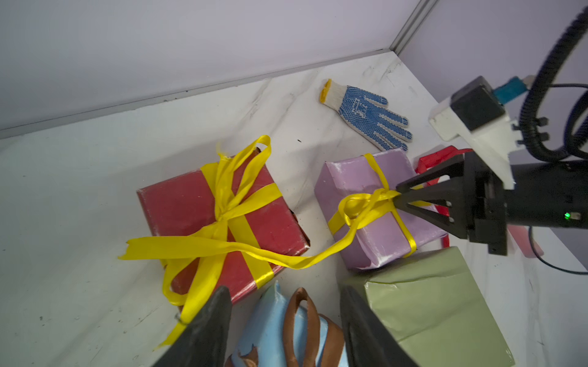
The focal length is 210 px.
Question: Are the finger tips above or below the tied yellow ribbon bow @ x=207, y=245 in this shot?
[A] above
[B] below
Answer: [B]

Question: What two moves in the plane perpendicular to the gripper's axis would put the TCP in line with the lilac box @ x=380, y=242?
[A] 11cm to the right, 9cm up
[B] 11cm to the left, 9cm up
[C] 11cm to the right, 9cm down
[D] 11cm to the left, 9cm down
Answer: [C]

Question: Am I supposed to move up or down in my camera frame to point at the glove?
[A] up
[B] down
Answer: [A]

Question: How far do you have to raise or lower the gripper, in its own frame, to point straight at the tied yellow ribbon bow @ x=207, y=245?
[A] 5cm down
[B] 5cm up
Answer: [A]

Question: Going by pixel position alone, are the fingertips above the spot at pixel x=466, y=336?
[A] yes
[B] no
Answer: [A]

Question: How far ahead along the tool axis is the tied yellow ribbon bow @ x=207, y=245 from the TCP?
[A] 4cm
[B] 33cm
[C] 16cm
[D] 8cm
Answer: [D]

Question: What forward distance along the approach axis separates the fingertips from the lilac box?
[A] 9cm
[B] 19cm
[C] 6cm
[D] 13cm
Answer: [D]

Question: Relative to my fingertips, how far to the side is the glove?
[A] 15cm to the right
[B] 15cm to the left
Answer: [A]

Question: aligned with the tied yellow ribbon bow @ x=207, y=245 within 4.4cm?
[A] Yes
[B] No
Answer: [B]

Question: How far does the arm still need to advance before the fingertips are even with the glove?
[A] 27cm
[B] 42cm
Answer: [B]

